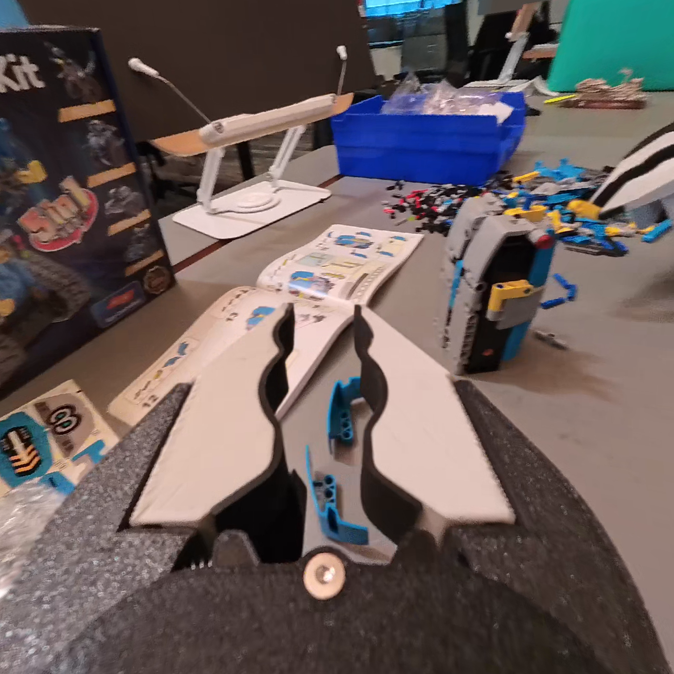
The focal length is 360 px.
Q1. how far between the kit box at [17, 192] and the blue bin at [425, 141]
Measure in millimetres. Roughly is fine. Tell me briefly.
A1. The distance is about 530 millimeters.

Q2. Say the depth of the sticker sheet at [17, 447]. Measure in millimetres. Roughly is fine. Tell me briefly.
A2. About 248 millimeters from the camera.

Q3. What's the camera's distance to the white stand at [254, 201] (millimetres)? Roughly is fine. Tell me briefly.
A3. The depth is 582 millimeters.

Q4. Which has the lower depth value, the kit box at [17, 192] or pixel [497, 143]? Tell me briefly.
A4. The kit box at [17, 192], by the look of it.

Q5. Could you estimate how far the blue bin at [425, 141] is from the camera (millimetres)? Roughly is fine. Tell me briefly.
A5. Its depth is about 576 millimeters.

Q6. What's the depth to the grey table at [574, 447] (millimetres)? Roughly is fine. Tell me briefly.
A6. 223 millimeters from the camera.

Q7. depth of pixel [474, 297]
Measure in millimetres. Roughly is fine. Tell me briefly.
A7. It's roughly 231 millimeters from the lens.

